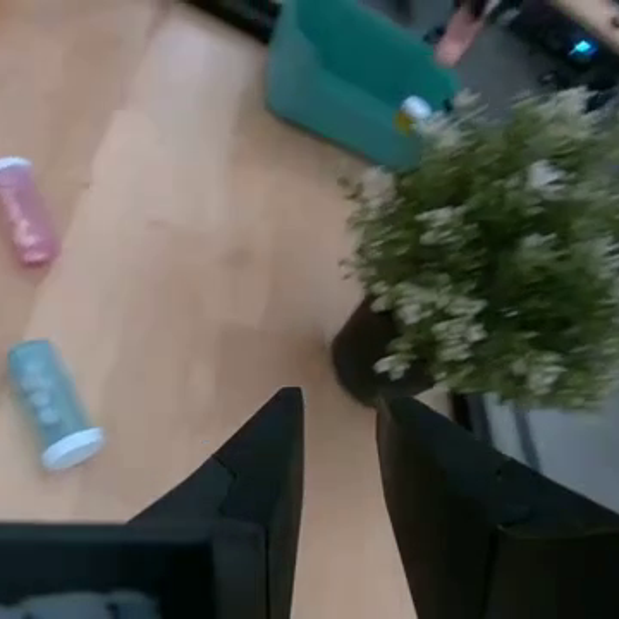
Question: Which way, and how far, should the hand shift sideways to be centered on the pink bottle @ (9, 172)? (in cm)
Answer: Left: 17.0 cm

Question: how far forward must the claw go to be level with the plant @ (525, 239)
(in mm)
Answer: Approx. 148 mm

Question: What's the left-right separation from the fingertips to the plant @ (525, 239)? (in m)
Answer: Right: 0.097 m

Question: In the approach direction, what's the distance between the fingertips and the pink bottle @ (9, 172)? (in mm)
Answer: Approx. 232 mm

